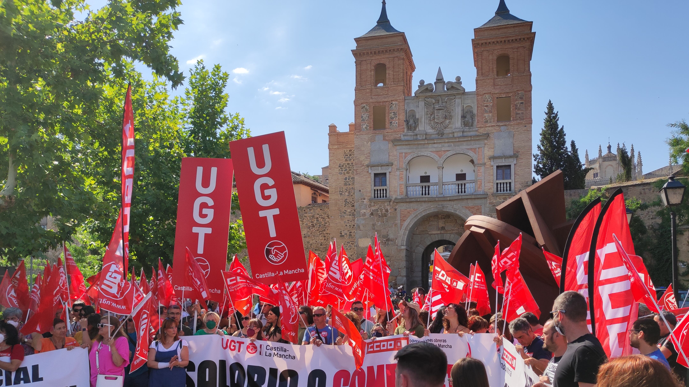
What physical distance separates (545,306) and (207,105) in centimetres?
1365

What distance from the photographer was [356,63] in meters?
30.5

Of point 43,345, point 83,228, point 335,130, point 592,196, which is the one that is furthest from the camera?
point 335,130

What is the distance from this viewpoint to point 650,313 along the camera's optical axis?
6.08 metres

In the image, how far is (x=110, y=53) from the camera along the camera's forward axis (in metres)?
10.5

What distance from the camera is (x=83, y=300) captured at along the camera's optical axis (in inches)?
401

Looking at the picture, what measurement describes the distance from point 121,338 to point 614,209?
5.01 metres

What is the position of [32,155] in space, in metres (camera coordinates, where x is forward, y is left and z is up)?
(9.38, 5.39, 0.66)

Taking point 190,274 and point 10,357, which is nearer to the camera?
point 10,357

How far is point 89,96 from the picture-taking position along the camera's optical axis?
33.4 feet

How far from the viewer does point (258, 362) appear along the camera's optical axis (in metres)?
6.29

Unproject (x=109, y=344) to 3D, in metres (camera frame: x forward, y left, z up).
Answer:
(5.77, 2.50, -1.60)

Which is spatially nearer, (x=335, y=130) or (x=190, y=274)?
(x=190, y=274)

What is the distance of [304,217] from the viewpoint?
3462 cm

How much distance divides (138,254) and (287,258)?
39.9 ft

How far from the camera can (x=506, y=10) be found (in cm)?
3027

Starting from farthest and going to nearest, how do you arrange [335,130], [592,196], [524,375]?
[335,130]
[592,196]
[524,375]

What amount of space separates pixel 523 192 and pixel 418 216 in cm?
1713

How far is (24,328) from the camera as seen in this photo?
710cm

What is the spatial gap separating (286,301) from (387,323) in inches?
80.1

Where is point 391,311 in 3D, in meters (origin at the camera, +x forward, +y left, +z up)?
(9.69, -0.83, -2.10)

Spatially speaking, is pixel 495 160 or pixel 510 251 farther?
pixel 495 160

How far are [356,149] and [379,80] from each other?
4.46m
